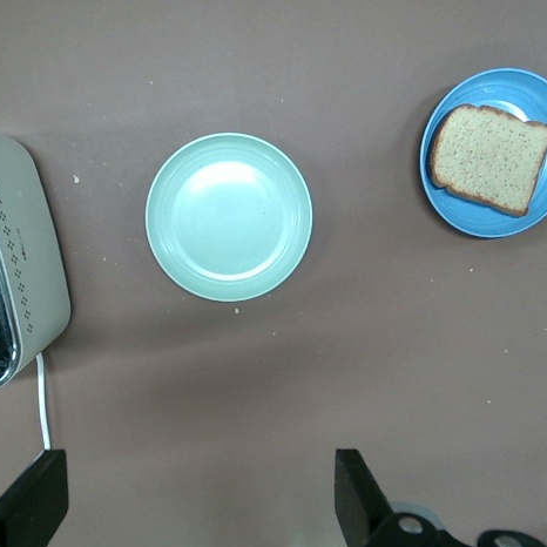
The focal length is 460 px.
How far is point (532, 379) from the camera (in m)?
0.63
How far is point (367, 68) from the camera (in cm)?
54.5
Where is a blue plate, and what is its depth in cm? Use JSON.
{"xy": [521, 93], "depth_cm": 55.2}
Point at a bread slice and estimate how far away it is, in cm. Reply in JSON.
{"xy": [487, 155], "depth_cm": 54.9}
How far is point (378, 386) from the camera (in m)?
0.62
